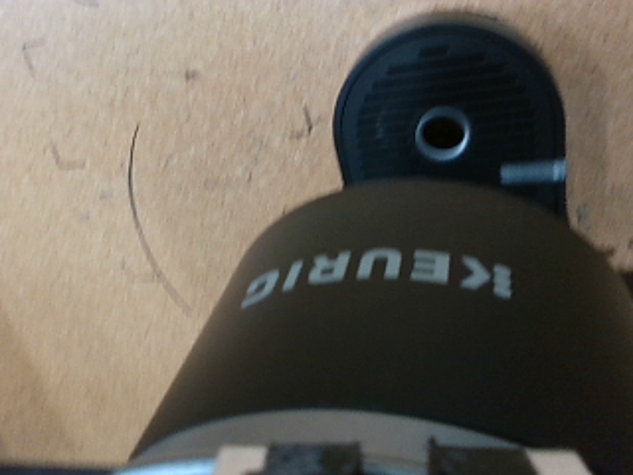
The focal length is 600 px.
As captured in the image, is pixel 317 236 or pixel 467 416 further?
pixel 317 236

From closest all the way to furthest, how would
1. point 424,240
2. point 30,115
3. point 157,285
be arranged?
point 424,240, point 30,115, point 157,285

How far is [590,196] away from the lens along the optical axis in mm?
351

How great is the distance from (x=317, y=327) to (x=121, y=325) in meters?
0.42

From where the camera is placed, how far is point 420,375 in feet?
0.31

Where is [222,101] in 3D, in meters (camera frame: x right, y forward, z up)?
(-0.063, 0.366, 0.081)

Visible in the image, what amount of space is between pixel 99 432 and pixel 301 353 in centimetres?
55.3

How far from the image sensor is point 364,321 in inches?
4.18

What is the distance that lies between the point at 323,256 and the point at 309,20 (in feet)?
0.77

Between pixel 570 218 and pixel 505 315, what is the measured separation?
277 mm

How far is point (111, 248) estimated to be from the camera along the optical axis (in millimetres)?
449

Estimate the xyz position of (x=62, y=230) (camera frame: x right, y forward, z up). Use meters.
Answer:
(-0.195, 0.448, 0.004)

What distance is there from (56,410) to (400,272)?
1.826 feet

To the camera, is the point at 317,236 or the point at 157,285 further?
the point at 157,285

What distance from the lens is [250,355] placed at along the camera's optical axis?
108 mm

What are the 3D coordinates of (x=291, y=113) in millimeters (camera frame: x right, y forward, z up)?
(-21, 360, 73)

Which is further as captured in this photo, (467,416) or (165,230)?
(165,230)

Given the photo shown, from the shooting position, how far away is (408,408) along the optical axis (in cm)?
9.0

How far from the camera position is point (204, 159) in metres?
0.39

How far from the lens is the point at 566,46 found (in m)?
0.31

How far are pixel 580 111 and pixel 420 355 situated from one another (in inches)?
10.68

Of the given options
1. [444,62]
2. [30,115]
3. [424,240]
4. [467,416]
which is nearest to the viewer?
[467,416]

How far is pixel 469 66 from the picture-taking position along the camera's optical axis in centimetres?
29.6
